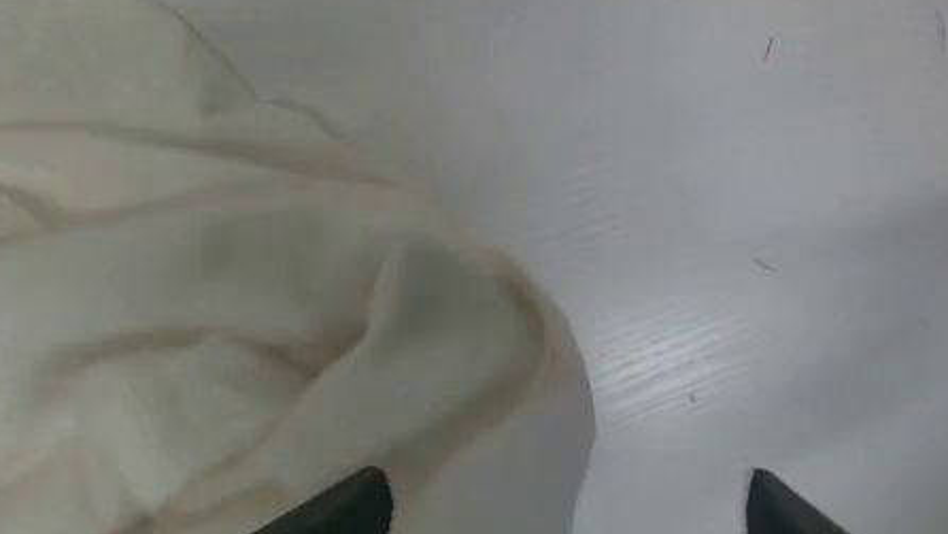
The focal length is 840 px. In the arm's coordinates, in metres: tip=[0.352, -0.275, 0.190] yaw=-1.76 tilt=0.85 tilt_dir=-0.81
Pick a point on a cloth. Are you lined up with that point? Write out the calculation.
Cloth: pixel (185, 315)
Where the gripper would land, going straight down: (306, 340)
Gap right in the picture ≈ -0.038 m
Gap up in the picture ≈ 0.012 m
Picture right, in the arm's axes = (cos(yaw), sin(yaw)) = (cos(-1.76), sin(-1.76)) = (-0.188, -0.982)
Picture up, in the arm's axes = (-sin(yaw), cos(yaw)) = (0.982, -0.188)
Move = gap right × picture right + gap up × picture up = -0.038 × (-0.188, -0.982) + 0.012 × (0.982, -0.188) = (0.019, 0.035) m
Goal = tip + move = (0.352, -0.275) + (0.019, 0.035) = (0.371, -0.240) m
Length of the move = √(0.019² + 0.035²) = 0.040 m
Lined up (within 0.02 m)? 0.040 ≥ 0.02, so no
